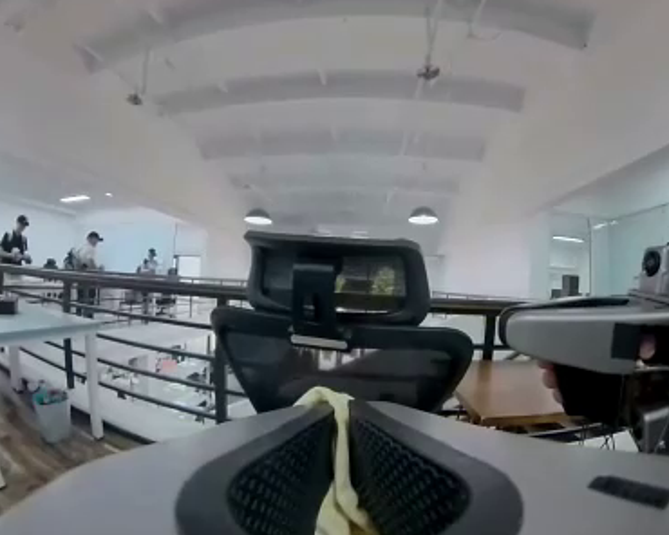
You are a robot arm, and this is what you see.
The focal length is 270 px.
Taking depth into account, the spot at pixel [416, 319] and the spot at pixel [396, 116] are 3.96 metres apart.
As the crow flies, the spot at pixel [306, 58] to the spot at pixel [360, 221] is 3.30 metres.
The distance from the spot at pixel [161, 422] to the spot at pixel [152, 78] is 3.91 metres.
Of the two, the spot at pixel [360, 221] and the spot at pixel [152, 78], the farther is the spot at pixel [360, 221].
